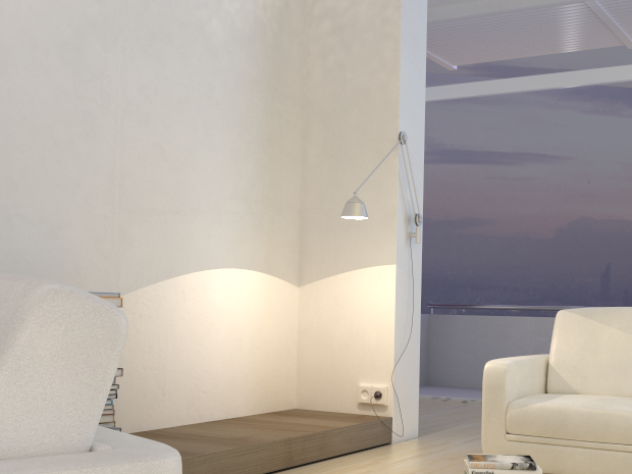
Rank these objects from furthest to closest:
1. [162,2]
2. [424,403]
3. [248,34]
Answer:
[424,403], [248,34], [162,2]

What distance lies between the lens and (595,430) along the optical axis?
13.6 ft

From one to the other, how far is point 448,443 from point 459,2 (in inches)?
172

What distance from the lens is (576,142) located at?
12.4m

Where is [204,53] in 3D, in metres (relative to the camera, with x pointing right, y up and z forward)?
(-0.61, 1.01, 5.13)

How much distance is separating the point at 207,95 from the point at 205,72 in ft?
0.40

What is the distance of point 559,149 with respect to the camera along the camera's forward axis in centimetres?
1234

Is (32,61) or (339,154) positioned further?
(339,154)

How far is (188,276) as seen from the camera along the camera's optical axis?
496cm

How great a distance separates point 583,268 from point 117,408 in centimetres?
906

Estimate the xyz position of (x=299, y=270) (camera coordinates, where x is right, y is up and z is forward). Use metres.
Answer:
(-0.11, -0.22, 5.85)

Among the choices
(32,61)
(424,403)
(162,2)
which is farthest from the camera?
(424,403)

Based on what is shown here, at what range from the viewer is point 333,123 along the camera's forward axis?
579cm

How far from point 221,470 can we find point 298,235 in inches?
83.3

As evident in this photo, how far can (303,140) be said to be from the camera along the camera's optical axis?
591cm

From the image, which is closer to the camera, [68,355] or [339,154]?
[68,355]

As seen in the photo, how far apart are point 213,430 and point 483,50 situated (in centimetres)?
593

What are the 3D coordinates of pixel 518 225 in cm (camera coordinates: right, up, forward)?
(276, 16, 1219)

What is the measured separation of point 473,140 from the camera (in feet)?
40.0

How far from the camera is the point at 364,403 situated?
548cm

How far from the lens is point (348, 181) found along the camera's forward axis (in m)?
5.70

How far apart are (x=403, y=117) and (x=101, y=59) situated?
6.26 feet

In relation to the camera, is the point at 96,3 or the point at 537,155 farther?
the point at 537,155
